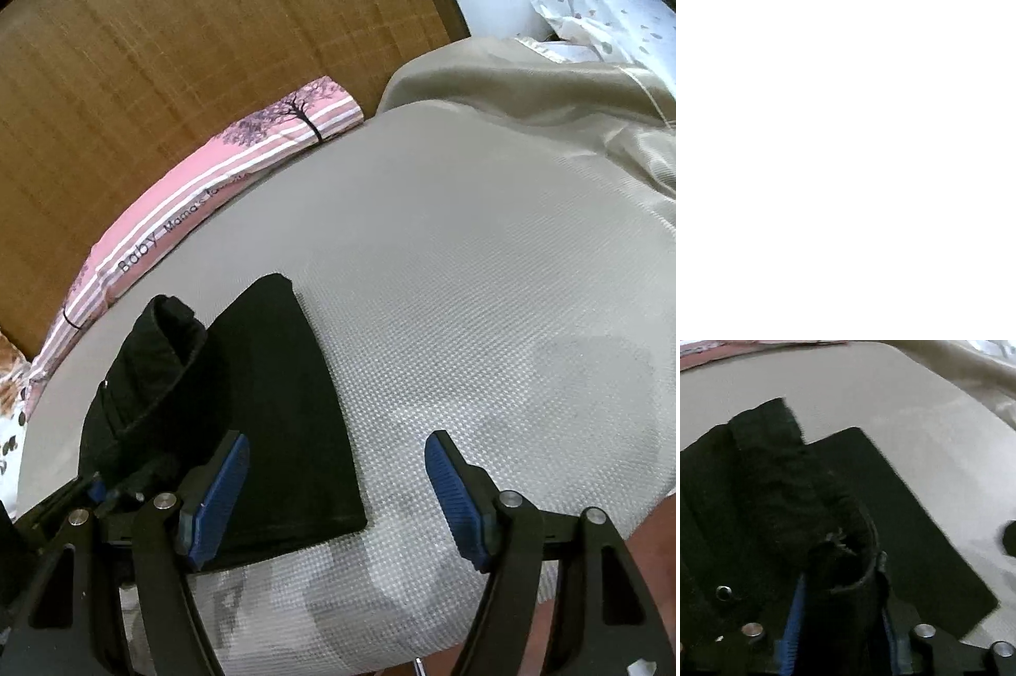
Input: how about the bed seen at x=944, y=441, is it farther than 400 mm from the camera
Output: Nope
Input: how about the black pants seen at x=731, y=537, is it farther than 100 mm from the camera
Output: Yep
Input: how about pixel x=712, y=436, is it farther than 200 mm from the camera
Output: Nope
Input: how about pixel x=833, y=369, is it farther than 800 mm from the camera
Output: Nope
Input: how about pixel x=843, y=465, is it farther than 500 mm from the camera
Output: Nope
